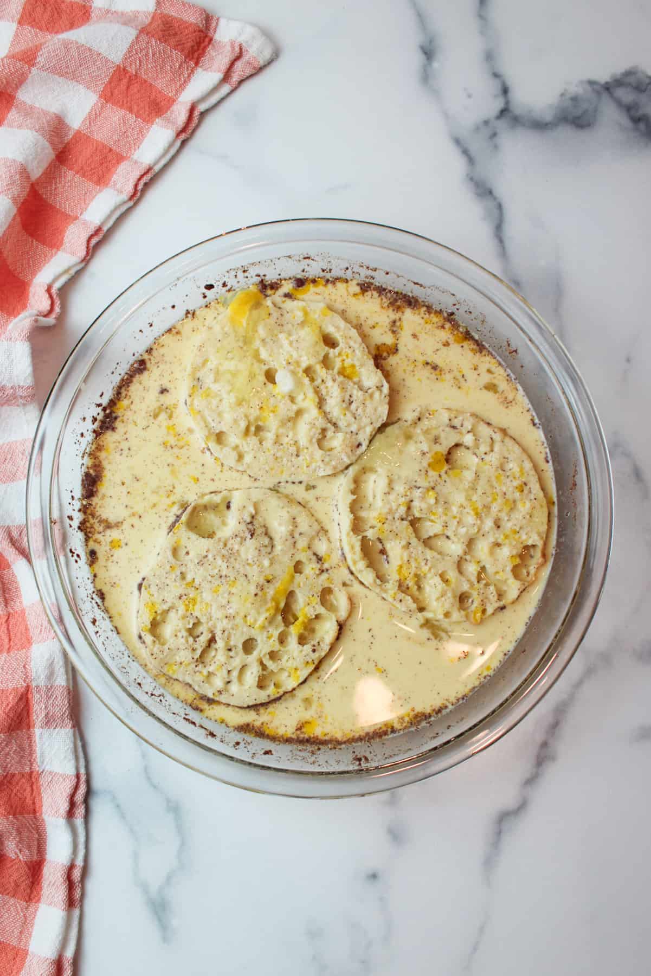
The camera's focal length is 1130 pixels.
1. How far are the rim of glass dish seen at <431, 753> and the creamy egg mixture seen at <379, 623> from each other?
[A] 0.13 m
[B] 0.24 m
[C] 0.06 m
[C] 0.06 m
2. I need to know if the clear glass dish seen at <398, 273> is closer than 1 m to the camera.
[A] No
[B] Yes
[B] Yes
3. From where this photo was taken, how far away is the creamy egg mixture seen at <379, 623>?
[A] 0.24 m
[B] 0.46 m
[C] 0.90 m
[B] 0.46 m
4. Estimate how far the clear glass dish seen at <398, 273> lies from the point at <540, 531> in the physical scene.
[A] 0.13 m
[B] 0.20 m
[A] 0.13 m
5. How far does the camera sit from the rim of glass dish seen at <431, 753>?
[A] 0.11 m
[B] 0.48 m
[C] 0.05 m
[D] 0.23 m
[B] 0.48 m
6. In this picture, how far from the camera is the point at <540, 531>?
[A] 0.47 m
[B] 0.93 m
[A] 0.47 m
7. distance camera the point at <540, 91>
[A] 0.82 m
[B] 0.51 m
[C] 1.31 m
[B] 0.51 m
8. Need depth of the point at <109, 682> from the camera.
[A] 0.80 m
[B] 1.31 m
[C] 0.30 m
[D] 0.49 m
[D] 0.49 m
